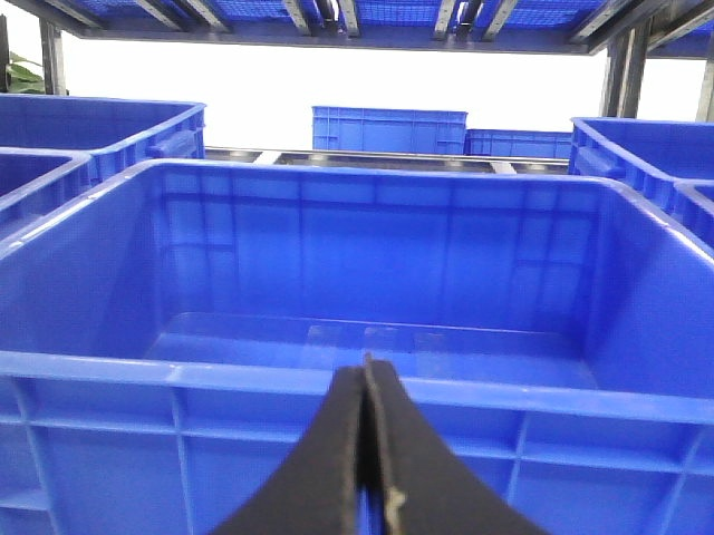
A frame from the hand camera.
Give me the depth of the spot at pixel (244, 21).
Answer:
about 2034 millimetres
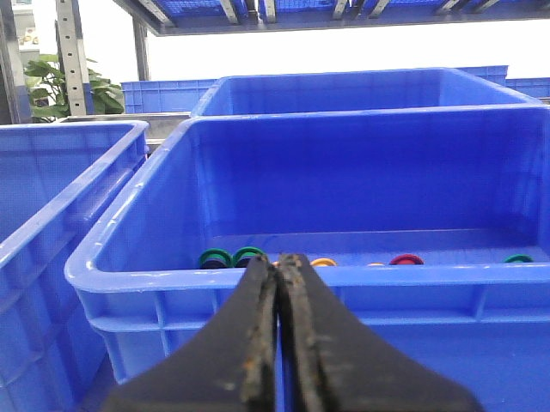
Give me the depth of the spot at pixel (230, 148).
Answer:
about 504 millimetres
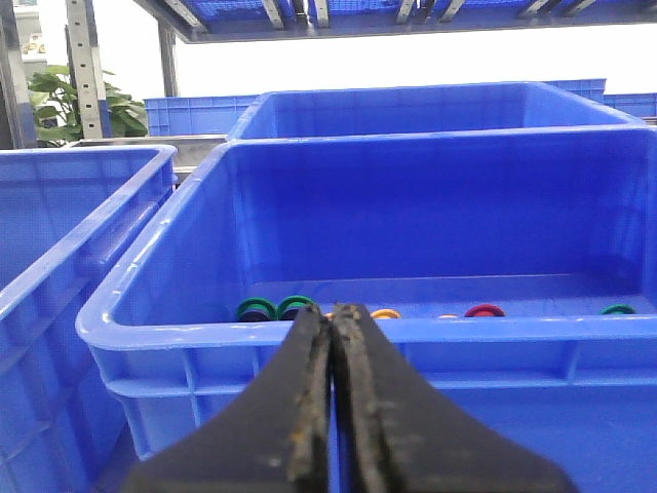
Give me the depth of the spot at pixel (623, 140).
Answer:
about 483 millimetres
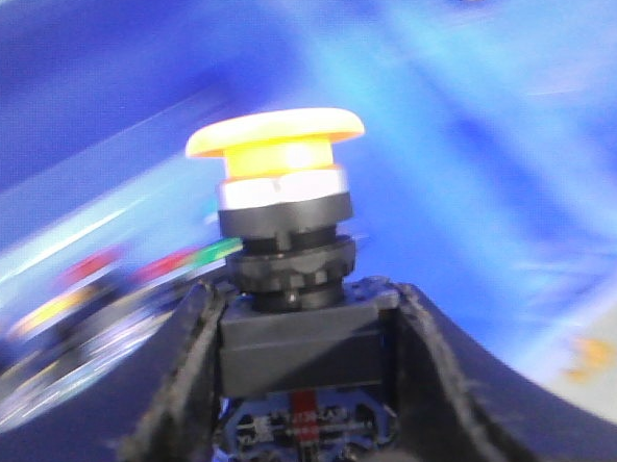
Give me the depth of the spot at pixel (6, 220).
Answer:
about 402 millimetres
